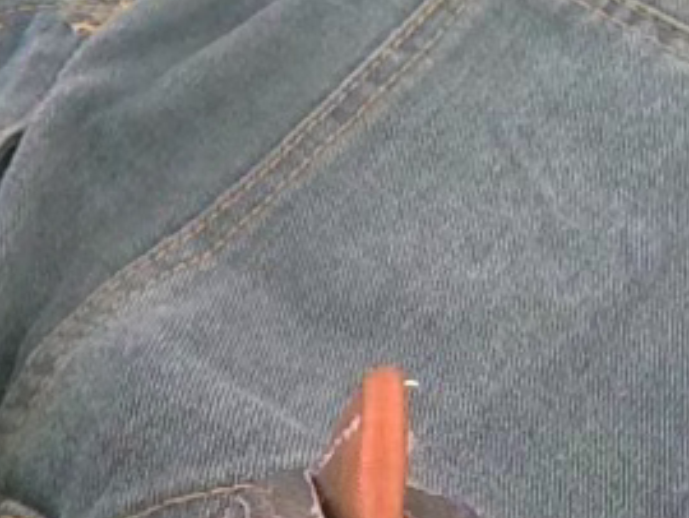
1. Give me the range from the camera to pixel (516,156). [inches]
roughly 9.4 inches
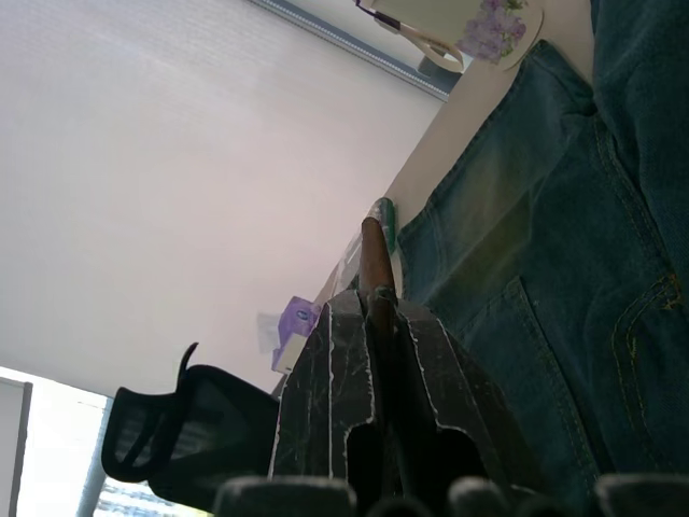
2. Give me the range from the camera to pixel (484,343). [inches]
roughly 11.8 inches
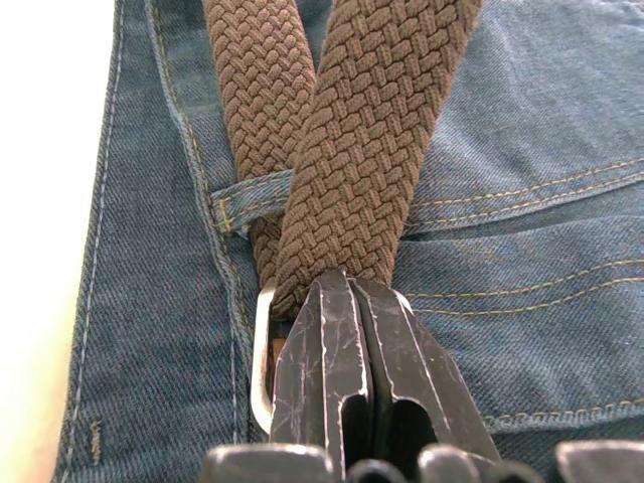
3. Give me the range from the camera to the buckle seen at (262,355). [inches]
roughly 3.5 inches
